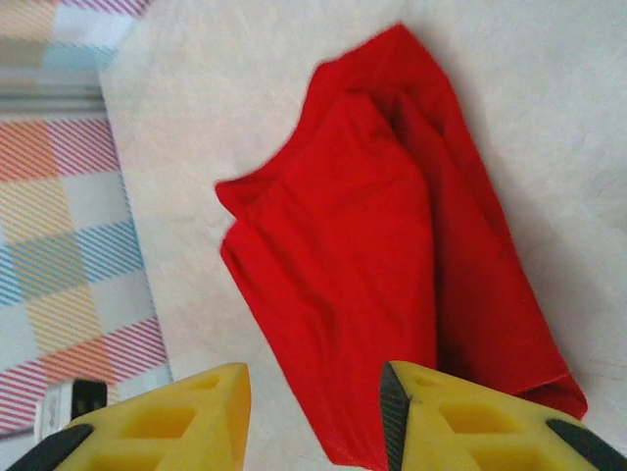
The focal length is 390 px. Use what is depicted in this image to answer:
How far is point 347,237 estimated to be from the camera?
23.7 cm

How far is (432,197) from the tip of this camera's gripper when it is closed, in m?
0.115

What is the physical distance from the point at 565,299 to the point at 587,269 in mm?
17

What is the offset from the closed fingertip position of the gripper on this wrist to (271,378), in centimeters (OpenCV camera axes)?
(-3.8, 10.5, 28.9)

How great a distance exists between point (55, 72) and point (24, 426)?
0.509 m

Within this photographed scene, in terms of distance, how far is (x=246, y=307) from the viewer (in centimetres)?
38.7

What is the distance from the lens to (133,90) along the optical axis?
485mm

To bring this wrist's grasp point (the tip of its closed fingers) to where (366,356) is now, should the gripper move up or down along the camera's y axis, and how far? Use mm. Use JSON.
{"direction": "down", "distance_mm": 39}

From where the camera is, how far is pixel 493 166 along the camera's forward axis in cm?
17.8

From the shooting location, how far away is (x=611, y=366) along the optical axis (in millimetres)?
160

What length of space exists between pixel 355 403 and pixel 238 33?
286mm

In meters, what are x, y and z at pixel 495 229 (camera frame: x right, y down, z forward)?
(0.085, -0.003, 0.174)

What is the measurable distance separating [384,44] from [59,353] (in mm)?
640

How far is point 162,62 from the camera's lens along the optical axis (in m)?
0.408

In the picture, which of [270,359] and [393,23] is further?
[270,359]

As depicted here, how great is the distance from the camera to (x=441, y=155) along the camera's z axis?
174 mm

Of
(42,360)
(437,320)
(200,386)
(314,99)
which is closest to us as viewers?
(200,386)

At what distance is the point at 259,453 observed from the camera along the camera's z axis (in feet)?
1.465

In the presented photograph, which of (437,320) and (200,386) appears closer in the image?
(200,386)

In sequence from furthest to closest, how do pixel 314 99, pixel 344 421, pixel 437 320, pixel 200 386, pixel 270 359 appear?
pixel 270 359, pixel 344 421, pixel 314 99, pixel 437 320, pixel 200 386

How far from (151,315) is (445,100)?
63.7cm

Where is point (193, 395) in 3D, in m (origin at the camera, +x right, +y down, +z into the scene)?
(-0.022, 0.030, 0.073)

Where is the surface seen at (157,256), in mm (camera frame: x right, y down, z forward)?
(-220, 29, 556)

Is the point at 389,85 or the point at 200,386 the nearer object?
the point at 200,386

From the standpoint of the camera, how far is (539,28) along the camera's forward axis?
152 millimetres

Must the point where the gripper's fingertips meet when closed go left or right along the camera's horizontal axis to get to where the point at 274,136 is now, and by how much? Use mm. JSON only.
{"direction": "left", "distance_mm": 27}

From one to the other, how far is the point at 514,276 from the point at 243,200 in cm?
20.6
